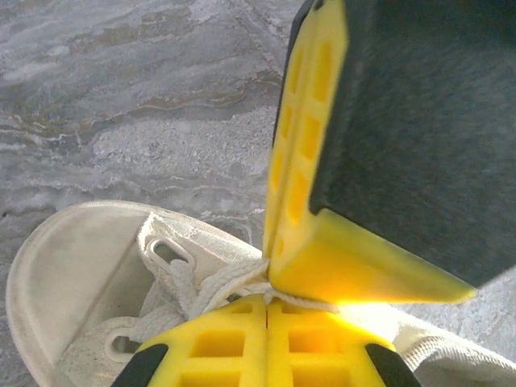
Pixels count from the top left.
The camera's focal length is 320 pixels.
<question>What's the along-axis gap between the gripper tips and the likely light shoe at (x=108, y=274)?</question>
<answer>0.033 metres.</answer>
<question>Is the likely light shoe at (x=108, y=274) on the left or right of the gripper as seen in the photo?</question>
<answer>left</answer>
